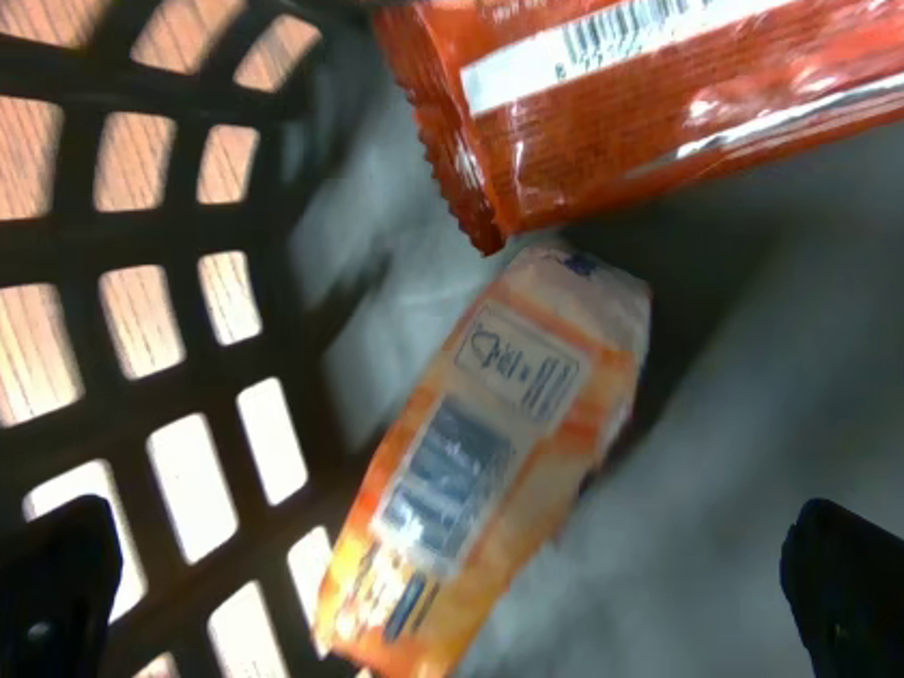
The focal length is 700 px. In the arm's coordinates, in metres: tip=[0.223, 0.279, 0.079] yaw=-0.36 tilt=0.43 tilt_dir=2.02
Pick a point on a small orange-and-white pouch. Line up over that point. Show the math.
Small orange-and-white pouch: at (493, 440)
Where the gripper would land: (466, 498)
Error right in the image ≈ 0.004 m
Error up in the image ≈ 0.009 m
Image right, in the arm's axes = (cos(yaw), sin(yaw)) = (cos(-0.36), sin(-0.36)) = (0.936, -0.352)
Image up, in the arm's axes = (-sin(yaw), cos(yaw)) = (0.352, 0.936)
Move = error right × image right + error up × image up = 0.004 × (0.936, -0.352) + 0.009 × (0.352, 0.936) = (0.007, 0.007) m
Goal = tip + move = (0.223, 0.279) + (0.007, 0.007) = (0.230, 0.286) m
Length of the move = √(0.007² + 0.007²) = 0.010 m
Already lined up (within 0.02 m)? 0.010 < 0.02, so yes
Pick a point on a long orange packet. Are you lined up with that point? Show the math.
Long orange packet: at (743, 22)
Where the gripper would land: (466, 498)
Error right in the image ≈ 0.038 m
Error up in the image ≈ 0.073 m
Image right, in the arm's axes = (cos(yaw), sin(yaw)) = (cos(-0.36), sin(-0.36)) = (0.936, -0.352)
Image up, in the arm's axes = (-sin(yaw), cos(yaw)) = (0.352, 0.936)
Move = error right × image right + error up × image up = 0.038 × (0.936, -0.352) + 0.073 × (0.352, 0.936) = (0.061, 0.055) m
Goal = tip + move = (0.223, 0.279) + (0.061, 0.055) = (0.284, 0.334) m
Length of the move = √(0.061² + 0.055²) = 0.082 m
Lined up (within 0.02 m)? 0.082 ≥ 0.02, so no
